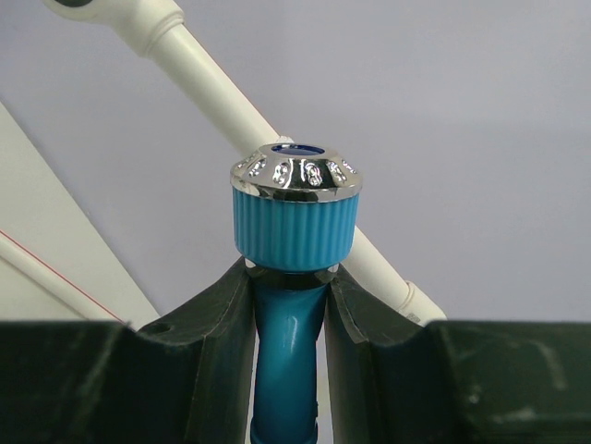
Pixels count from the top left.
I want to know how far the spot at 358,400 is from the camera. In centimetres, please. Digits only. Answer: 6.1
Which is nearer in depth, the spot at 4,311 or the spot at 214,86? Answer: spot at 214,86
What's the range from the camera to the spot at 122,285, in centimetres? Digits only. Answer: 58.5
